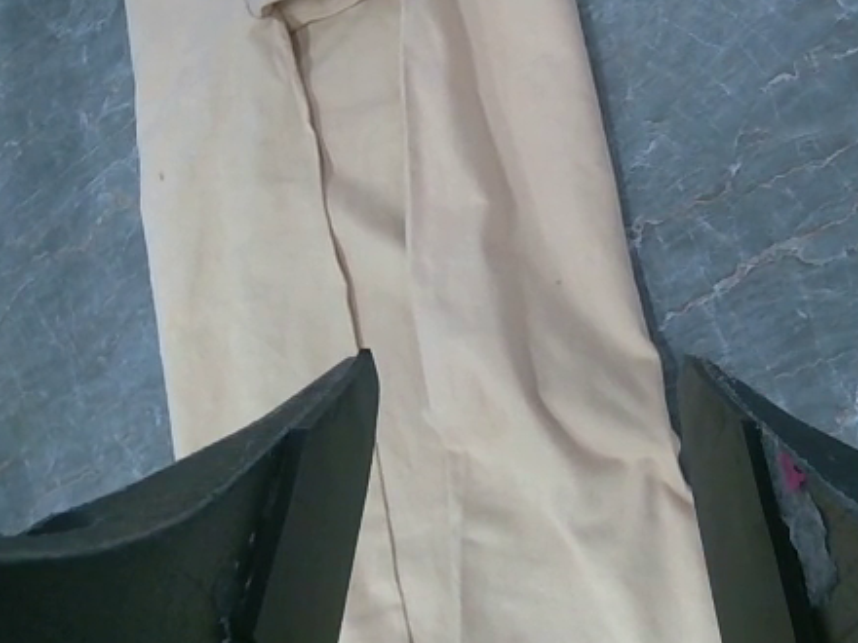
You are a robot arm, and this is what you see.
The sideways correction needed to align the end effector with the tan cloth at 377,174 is 75 millimeters left.
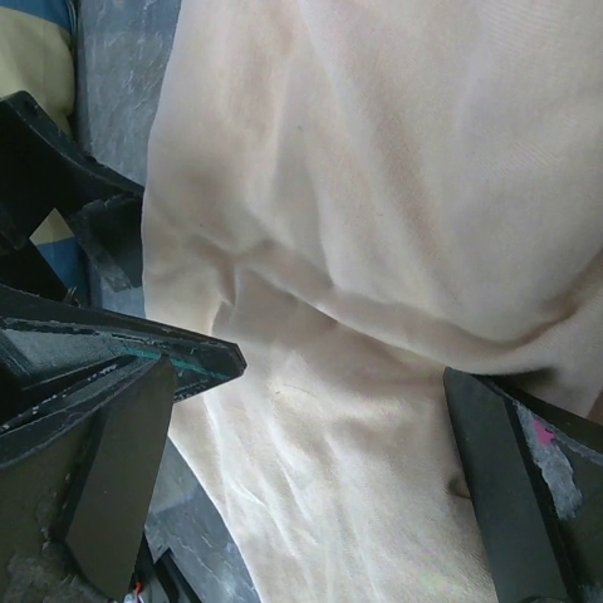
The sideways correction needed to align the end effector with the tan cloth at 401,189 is 25 millimeters right.
